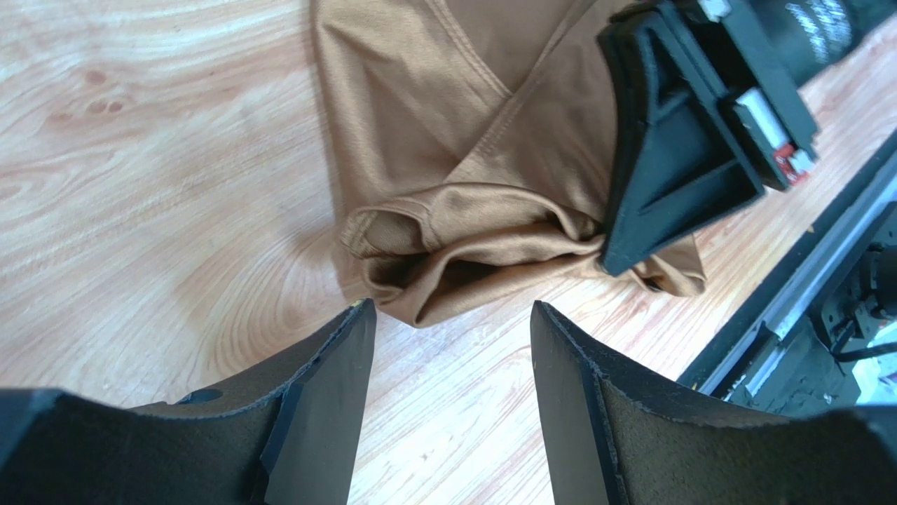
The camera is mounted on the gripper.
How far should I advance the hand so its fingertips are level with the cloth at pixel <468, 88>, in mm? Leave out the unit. 133
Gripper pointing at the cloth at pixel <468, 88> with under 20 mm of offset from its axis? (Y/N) Y
